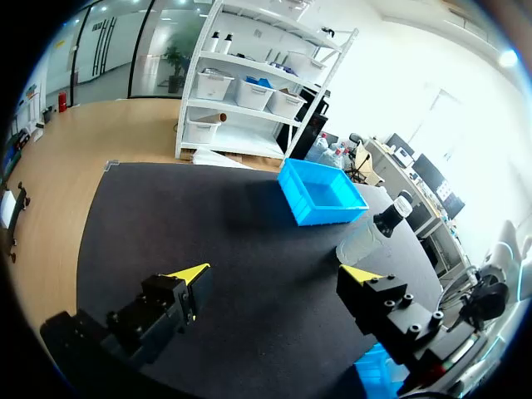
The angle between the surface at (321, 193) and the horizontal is 1 deg.
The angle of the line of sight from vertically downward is 48 deg.
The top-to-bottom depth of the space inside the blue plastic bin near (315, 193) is 6.7 cm.
